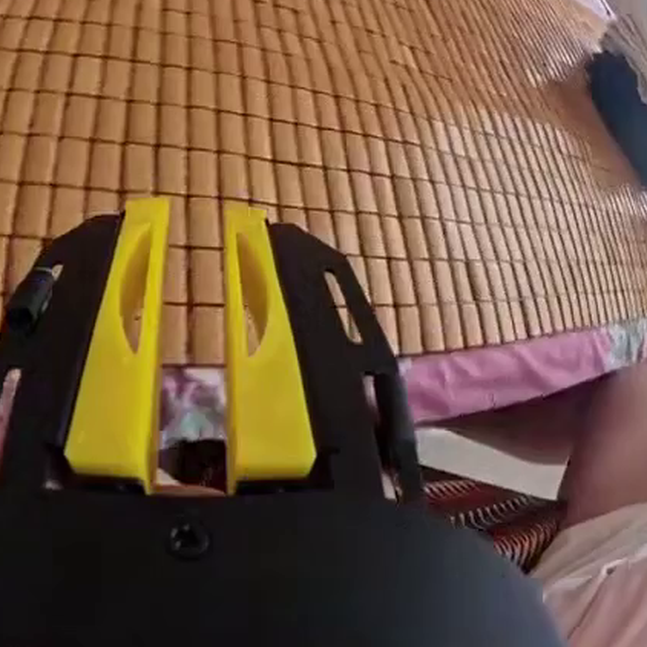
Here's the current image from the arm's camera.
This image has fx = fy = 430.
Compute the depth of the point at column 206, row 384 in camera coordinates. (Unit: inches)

roughly 11.4 in

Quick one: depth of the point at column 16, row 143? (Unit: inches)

roughly 9.5 in

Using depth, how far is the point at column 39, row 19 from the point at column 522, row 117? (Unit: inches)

roughly 25.0 in

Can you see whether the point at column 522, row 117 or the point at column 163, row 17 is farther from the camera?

the point at column 522, row 117

